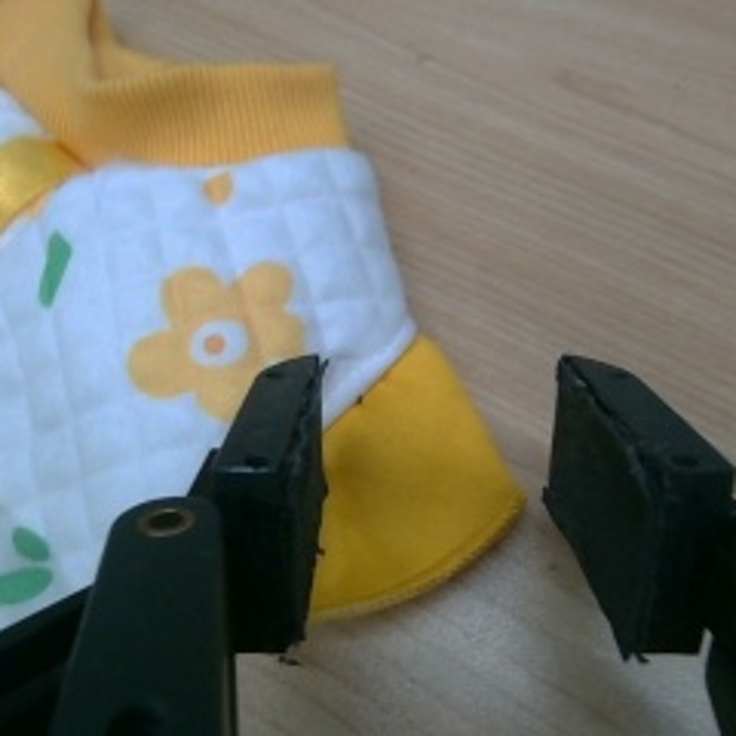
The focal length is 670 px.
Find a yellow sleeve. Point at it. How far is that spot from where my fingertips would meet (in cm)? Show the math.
Where the fingertips would meet: pixel (434, 406), depth ≈ 11.2 cm
Yellow sleeve: pixel (409, 467), depth ≈ 11.2 cm
Ahead = object depth - fingertip depth = 11.2 - 11.2 = 0.0 cm
Right of the fingertips ≈ -0.4 cm
Down from the fingertips ≈ 1.0 cm
Distance = √(ahead² + right² + down²) = √(0.0² + (-0.4)² + 1.0²) = 1.1 cm
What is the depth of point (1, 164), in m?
0.143
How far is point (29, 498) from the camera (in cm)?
11.9
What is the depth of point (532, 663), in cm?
10.5
